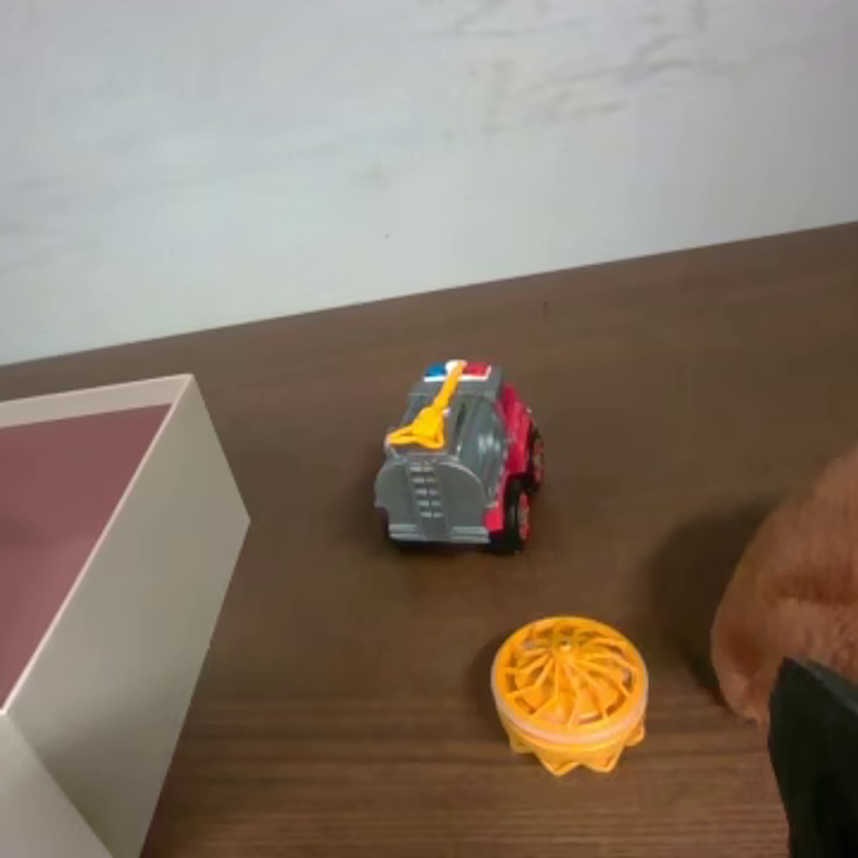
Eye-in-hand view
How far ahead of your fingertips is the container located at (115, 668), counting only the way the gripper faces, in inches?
Approximately 5.5 inches.
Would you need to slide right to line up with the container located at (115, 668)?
No
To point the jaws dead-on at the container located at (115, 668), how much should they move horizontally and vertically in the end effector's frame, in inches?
3.4 inches to the left, 4.7 inches down.
